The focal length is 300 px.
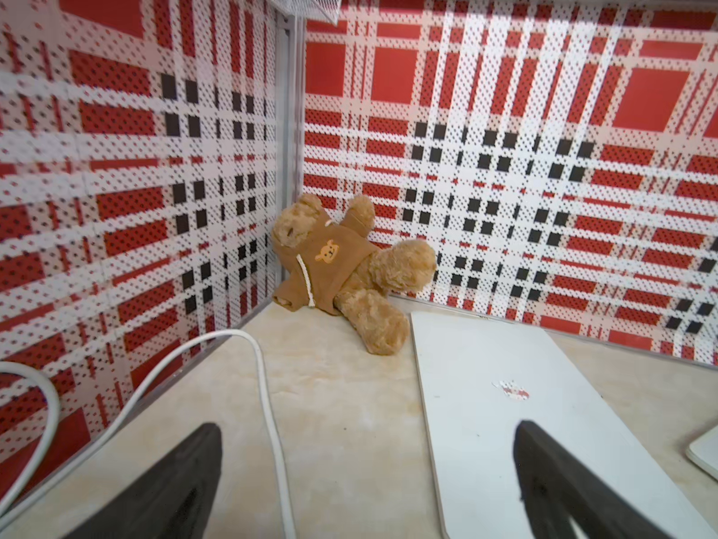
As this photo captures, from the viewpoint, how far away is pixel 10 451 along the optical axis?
24.6cm

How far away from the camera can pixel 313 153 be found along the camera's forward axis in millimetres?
563

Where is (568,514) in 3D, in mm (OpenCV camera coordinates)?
(50, 54, 71)

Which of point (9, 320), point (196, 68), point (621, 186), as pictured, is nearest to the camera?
point (9, 320)

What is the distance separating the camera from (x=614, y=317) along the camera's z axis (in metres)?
0.54

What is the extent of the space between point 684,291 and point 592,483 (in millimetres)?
652

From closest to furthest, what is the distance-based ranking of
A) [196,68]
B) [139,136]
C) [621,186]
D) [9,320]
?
[9,320]
[139,136]
[196,68]
[621,186]

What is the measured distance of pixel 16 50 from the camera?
0.21 meters

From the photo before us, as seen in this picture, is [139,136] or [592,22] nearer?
[139,136]

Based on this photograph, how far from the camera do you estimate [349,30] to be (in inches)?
18.85

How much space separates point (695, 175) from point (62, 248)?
0.78 m

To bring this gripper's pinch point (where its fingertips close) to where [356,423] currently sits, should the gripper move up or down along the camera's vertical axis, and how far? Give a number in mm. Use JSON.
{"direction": "down", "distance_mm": 91}

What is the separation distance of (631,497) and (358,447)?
0.733 feet

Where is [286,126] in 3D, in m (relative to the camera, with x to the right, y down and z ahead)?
(-0.124, -0.231, 0.522)

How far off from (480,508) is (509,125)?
1.571ft

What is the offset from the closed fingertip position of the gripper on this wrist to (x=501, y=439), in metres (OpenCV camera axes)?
(0.130, 0.098, 0.183)

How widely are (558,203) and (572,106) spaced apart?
5.42 inches

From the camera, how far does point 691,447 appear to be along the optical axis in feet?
0.97

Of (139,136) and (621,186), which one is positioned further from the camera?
(621,186)

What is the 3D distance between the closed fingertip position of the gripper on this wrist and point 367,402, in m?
0.24

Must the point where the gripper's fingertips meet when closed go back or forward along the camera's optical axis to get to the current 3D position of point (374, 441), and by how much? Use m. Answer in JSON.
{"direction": "forward", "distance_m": 0.186}

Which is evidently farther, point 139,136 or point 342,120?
point 342,120

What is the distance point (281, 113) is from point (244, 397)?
423 mm

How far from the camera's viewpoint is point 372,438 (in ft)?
0.93

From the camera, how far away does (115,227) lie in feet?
0.96

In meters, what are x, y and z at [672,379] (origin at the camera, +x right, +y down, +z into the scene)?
(0.428, 0.141, 0.405)

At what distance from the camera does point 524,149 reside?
0.48 m
